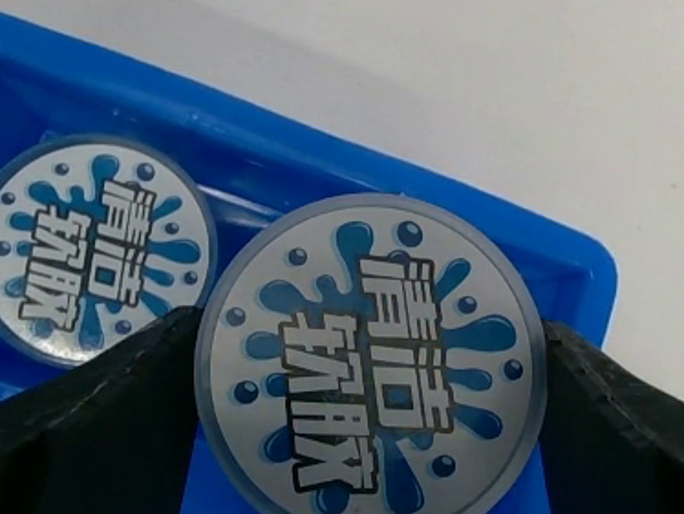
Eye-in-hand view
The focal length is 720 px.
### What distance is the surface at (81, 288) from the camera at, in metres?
0.194m

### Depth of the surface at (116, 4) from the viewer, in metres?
0.275m

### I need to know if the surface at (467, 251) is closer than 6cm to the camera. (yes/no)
no

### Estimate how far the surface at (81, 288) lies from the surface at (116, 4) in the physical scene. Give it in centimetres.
13.2cm

